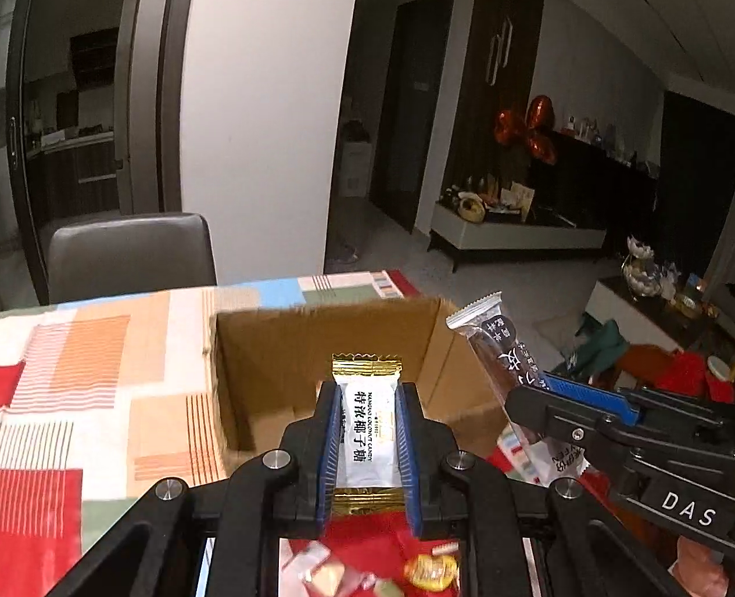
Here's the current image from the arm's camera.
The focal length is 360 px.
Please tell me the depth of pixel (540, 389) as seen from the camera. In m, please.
I'd say 0.137 m.

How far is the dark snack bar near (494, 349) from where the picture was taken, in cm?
It's 15.8 cm away.

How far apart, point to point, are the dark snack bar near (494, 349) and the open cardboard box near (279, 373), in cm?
About 24.6 cm, straight-line.

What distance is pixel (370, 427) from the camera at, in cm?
Close to 11.6 cm.

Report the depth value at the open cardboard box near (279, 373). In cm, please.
About 34.8 cm from the camera.

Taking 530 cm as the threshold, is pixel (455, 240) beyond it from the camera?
Nope.

